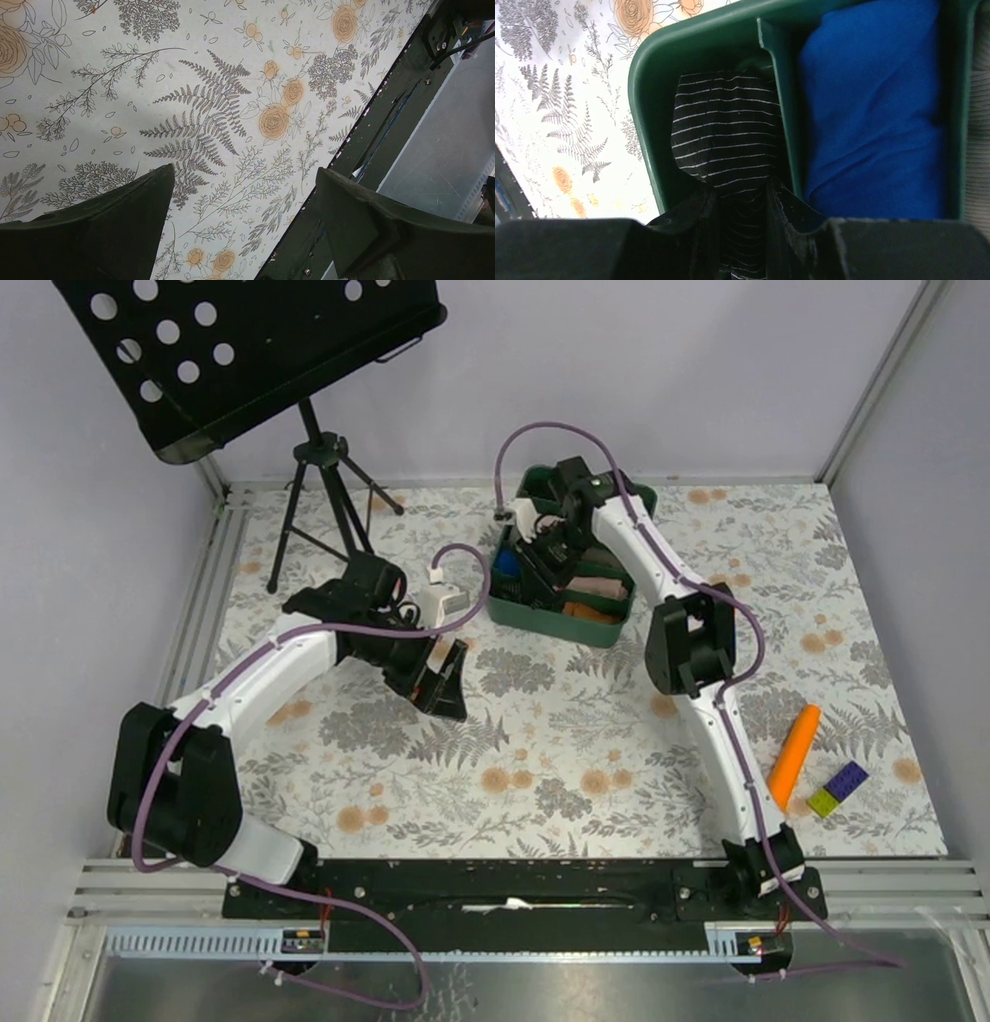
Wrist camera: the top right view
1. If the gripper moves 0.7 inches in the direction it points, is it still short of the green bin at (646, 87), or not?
No
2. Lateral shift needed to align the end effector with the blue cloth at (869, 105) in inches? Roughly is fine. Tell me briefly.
Maybe 2 inches right.
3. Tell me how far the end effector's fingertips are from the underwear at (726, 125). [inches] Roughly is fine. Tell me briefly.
Estimated at 2 inches.
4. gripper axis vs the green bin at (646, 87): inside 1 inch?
No
